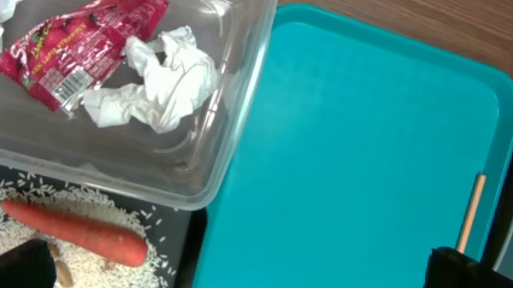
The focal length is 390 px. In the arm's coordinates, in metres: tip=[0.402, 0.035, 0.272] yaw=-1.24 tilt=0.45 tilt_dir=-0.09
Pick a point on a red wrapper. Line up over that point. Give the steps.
Red wrapper: at (64, 57)
Where the gripper would land: (183, 143)
Gap right in the picture: about -0.099 m
Gap up in the picture: about 0.075 m
Picture right, in the arm's axes = (cos(yaw), sin(yaw)) = (cos(-1.24), sin(-1.24)) = (0.325, -0.946)
Picture up, in the arm's axes = (-sin(yaw), cos(yaw)) = (0.946, 0.325)
Move = gap right * picture right + gap up * picture up = -0.099 * (0.325, -0.946) + 0.075 * (0.946, 0.325) = (0.039, 0.118) m
Target = tip + move = (0.402, 0.035) + (0.039, 0.118) = (0.441, 0.153) m
Length of the move = sqrt(0.039^2 + 0.118^2) = 0.124 m
Lined up to begin with (within 0.02 m)? 0.124 >= 0.02, so no
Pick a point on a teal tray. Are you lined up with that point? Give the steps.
Teal tray: at (385, 117)
Where the gripper would land: (183, 143)
Gap right in the picture: about 0.205 m
Gap up in the picture: about 0.026 m
Picture right, in the arm's axes = (cos(yaw), sin(yaw)) = (cos(-1.24), sin(-1.24)) = (0.325, -0.946)
Picture up, in the arm's axes = (-sin(yaw), cos(yaw)) = (0.946, 0.325)
Move = gap right * picture right + gap up * picture up = 0.205 * (0.325, -0.946) + 0.026 * (0.946, 0.325) = (0.091, -0.185) m
Target = tip + move = (0.402, 0.035) + (0.091, -0.185) = (0.493, -0.150) m
Length of the move = sqrt(0.091^2 + (-0.185)^2) = 0.206 m
Lined up (within 0.02 m)? 0.206 >= 0.02, so no
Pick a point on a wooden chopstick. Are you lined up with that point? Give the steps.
Wooden chopstick: at (476, 194)
Where the gripper would land: (183, 143)
Gap right in the picture: about 0.313 m
Gap up in the picture: about -0.058 m
Picture right, in the arm's axes = (cos(yaw), sin(yaw)) = (cos(-1.24), sin(-1.24)) = (0.325, -0.946)
Picture up, in the arm's axes = (-sin(yaw), cos(yaw)) = (0.946, 0.325)
Move = gap right * picture right + gap up * picture up = 0.313 * (0.325, -0.946) + (-0.058) * (0.946, 0.325) = (0.047, -0.315) m
Target = tip + move = (0.402, 0.035) + (0.047, -0.315) = (0.449, -0.280) m
Length of the move = sqrt(0.047^2 + (-0.315)^2) = 0.318 m
Lined up (within 0.02 m)? 0.318 >= 0.02, so no
